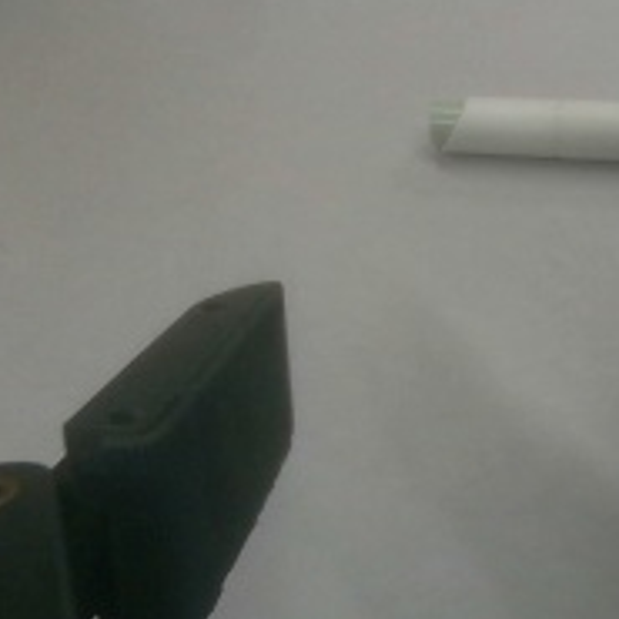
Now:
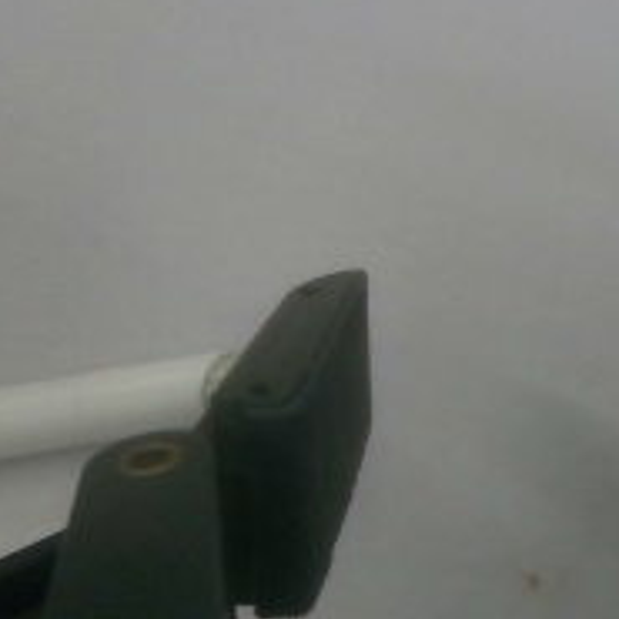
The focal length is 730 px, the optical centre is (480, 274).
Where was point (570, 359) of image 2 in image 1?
out of view
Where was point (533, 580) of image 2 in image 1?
out of view
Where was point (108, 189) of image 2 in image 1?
out of view
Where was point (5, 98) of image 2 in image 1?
out of view
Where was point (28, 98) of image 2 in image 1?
out of view
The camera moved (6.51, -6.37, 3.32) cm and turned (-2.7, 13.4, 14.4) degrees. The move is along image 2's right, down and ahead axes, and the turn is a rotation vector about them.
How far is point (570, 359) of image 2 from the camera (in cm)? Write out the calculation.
In image 1: out of view, so can't triangulate
Estimated depth ≈ 14.0 cm
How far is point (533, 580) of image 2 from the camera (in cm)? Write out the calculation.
In image 1: out of view, so can't triangulate
Estimated depth ≈ 12.1 cm
